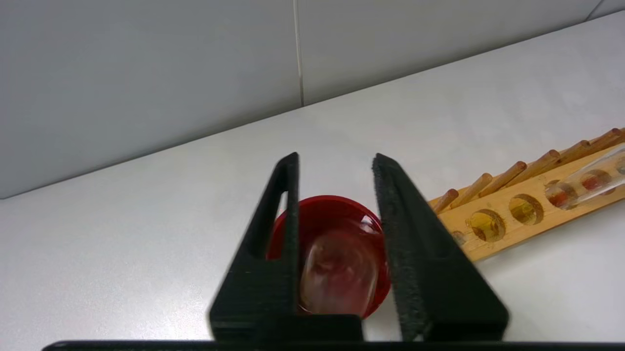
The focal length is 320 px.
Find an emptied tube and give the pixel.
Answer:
[337,272]

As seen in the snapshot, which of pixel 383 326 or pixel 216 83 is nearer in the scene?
pixel 383 326

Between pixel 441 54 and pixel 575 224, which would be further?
pixel 441 54

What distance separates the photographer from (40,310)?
0.922ft

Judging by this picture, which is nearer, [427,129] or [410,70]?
[427,129]

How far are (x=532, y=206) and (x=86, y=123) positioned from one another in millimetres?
371

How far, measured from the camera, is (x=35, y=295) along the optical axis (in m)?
0.287

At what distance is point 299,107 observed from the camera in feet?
1.224

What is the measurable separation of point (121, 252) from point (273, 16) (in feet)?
0.846

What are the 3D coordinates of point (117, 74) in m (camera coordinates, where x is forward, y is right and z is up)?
(0.257, -0.158, 0.081)

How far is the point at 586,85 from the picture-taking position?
0.365m

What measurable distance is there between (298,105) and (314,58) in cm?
6.7

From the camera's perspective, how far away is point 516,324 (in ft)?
0.842

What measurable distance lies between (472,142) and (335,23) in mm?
189

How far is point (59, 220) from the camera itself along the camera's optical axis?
31.6 cm

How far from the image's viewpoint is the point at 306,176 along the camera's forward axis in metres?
0.323

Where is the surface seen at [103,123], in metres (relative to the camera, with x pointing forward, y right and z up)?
(0.293, -0.193, 0.047)

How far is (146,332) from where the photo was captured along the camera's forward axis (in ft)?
0.880
